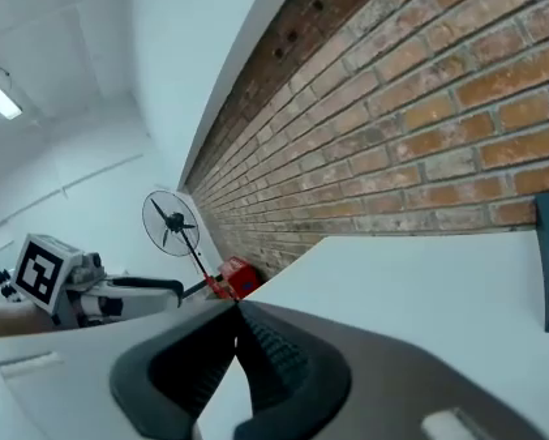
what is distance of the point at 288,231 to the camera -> 96.2 cm
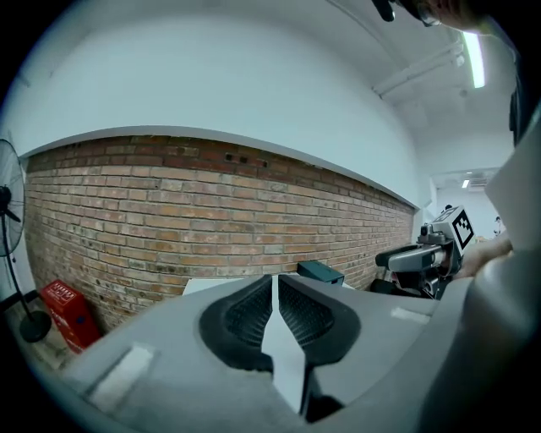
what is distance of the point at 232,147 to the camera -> 60.2 cm
